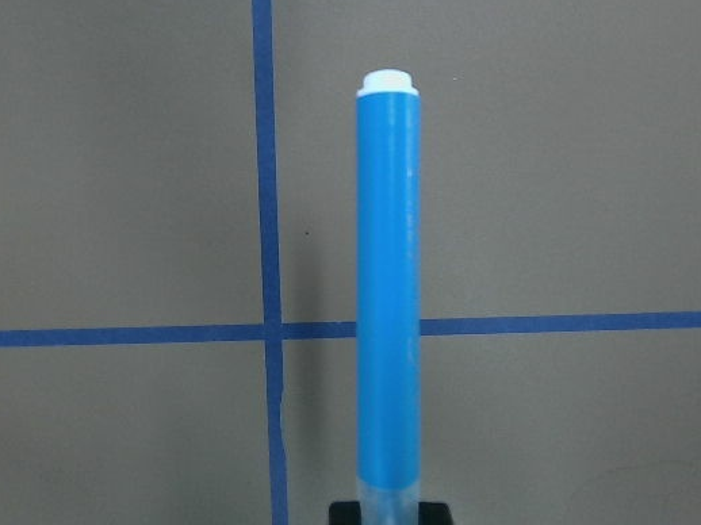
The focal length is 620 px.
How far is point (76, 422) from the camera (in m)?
0.365
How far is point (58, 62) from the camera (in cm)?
32.9
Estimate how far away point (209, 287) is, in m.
0.352
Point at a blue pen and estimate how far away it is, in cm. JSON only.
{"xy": [387, 280], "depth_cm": 13.4}
